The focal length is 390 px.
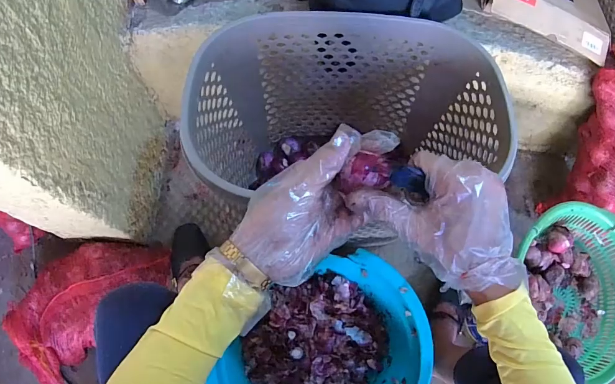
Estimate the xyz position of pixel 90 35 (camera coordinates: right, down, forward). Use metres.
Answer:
(-0.341, -0.258, 0.501)

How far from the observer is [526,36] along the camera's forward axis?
0.627 m

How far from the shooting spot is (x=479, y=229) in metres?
0.291

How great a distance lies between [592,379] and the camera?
0.451 m

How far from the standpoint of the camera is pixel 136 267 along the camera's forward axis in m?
0.699

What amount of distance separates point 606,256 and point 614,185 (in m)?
0.191

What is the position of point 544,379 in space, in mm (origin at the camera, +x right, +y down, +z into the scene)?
(201, 153, 252)

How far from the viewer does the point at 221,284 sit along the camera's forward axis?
0.930 feet

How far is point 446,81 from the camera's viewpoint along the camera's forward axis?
24.57 inches

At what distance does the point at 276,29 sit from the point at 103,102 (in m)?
0.310

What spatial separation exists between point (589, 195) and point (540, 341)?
2.130ft

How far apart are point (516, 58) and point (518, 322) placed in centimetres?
54.9

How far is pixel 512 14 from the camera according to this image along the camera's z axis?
580 millimetres

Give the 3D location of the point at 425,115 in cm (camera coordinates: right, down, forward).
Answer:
(22.7, -15.5, 72.3)

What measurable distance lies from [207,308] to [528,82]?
737 mm

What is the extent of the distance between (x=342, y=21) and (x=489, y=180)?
376 mm

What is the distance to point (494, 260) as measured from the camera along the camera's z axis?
0.291 metres

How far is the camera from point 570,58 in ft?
2.019
